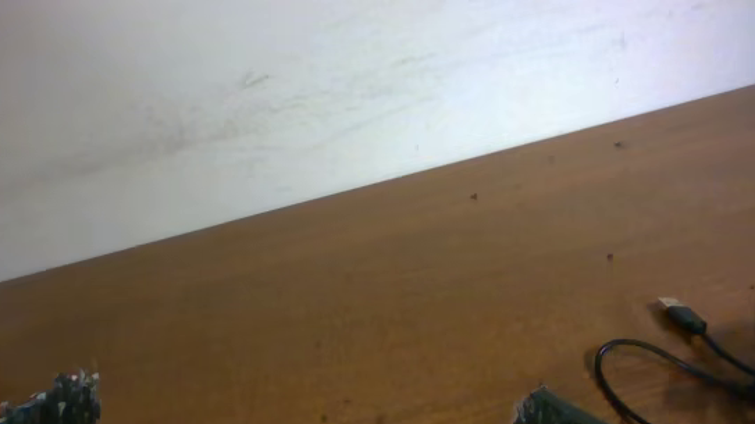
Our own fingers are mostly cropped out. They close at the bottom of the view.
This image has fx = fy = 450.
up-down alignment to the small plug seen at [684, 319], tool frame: down: 4 inches
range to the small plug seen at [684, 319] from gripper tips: 12 inches
